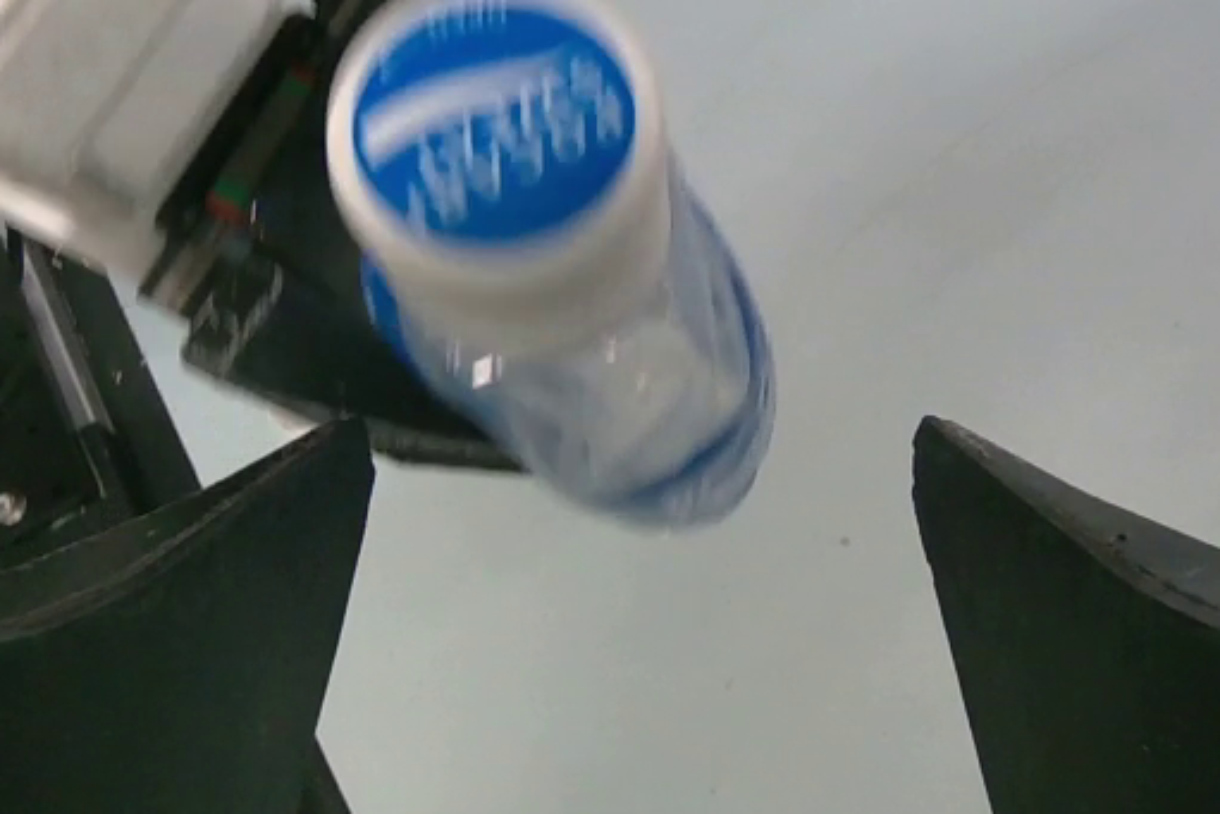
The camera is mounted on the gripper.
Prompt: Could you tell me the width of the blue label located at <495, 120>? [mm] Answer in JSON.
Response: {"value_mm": 23}

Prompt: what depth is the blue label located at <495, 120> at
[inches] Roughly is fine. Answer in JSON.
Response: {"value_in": 3}

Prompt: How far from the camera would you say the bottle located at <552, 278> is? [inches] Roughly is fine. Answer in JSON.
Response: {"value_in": 3}

